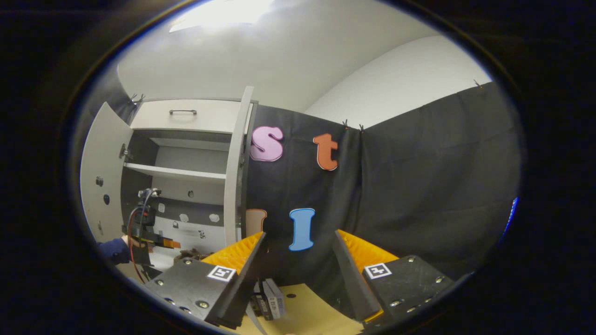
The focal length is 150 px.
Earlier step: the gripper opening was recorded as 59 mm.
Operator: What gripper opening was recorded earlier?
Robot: The recorded gripper opening was 59 mm.
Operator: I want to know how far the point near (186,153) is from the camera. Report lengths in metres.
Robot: Approximately 0.588m.
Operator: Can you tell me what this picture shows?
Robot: A fisheye view from a gripper shows its two yellow-tipped jaws in front of an open cabinet and a black curtain with colourful letters on it.
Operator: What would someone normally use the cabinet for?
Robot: It is normally used for storing things.
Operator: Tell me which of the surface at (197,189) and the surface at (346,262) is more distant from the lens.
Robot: The surface at (197,189).
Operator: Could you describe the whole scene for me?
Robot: A pale cabinet stands open on the left, with a drawer at its top and some cables and equipment lower down. Black fabric hangs across the middle and right, with large coloured letter shapes on it. The two jaws of a gripper reach in from the bottom, above a yellowish surface.
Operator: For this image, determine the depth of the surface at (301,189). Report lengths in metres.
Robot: Approximately 0.832m.
